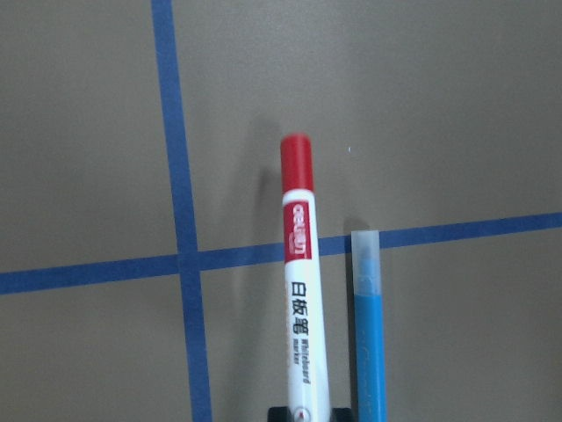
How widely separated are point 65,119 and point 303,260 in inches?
5.24

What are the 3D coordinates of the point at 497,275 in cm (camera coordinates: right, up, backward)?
(13.6, -4.0, -25.7)

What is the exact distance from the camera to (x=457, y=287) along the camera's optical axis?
24.9 centimetres

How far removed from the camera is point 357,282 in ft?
0.73

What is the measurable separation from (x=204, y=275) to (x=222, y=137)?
0.07 metres

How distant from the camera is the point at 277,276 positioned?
0.722 feet

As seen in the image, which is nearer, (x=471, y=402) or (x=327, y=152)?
(x=327, y=152)

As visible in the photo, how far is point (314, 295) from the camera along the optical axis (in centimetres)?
15.1

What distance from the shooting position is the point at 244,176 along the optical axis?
0.707ft

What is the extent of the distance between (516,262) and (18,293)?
0.925 ft

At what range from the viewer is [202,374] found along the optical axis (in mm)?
210

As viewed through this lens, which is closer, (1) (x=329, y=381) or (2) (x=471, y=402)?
(1) (x=329, y=381)

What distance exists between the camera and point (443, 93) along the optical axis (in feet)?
0.81

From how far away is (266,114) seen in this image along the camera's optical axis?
21.9 centimetres

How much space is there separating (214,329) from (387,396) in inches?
4.32

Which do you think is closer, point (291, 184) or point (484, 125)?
point (291, 184)

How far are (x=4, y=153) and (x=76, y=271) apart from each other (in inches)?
2.49

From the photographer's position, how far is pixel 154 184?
204 mm

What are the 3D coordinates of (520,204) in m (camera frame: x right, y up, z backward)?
(0.154, 0.005, -0.261)

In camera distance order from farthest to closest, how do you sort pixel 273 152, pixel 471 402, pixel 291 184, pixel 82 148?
pixel 471 402 → pixel 273 152 → pixel 82 148 → pixel 291 184

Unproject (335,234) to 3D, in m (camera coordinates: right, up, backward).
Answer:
(0.031, -0.012, -0.228)

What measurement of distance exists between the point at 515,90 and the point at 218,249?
213mm

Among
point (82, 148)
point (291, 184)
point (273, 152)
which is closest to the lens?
point (291, 184)
